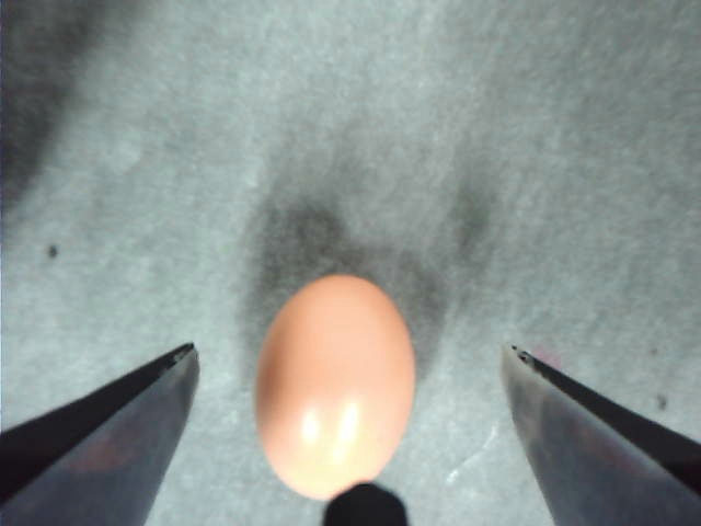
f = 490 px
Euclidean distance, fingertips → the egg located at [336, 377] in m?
0.013 m
